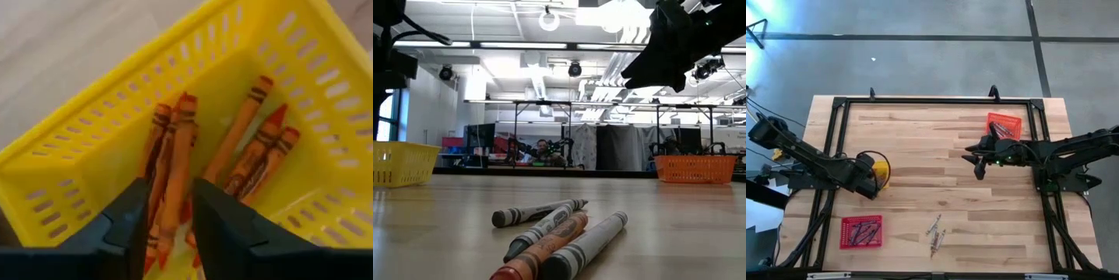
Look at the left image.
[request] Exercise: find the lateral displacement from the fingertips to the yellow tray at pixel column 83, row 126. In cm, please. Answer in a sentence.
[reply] The TCP must translate sideways to align with the yellow tray at pixel column 83, row 126, by 4.0 cm left.
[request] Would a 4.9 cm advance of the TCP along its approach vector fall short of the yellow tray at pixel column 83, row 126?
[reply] no
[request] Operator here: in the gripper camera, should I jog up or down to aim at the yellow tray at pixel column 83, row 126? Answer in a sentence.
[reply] As shown by the wrist cam, the gripper reaches the yellow tray at pixel column 83, row 126 in aim by moving up.
